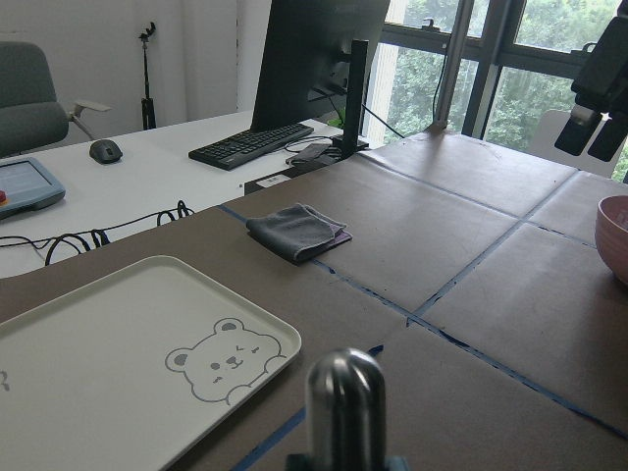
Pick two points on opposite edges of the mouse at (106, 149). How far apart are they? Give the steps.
True span ≈ 6.9 cm
Edges: (96, 160), (114, 142)
Span in the image = sqrt((114 - 96)^2 + (160 - 142)^2) = 25 px
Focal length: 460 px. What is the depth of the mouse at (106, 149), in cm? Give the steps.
Depth = focal length * true span / span in the image = 460 * 6.9 / 25 = 127.0 cm
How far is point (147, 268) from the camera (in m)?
0.62
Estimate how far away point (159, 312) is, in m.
0.55
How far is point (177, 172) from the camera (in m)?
1.15
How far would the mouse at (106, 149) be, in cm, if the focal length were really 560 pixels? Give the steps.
Depth = focal length * true span / span in the image = 560 * 6.9 / 25 = 154.6 cm
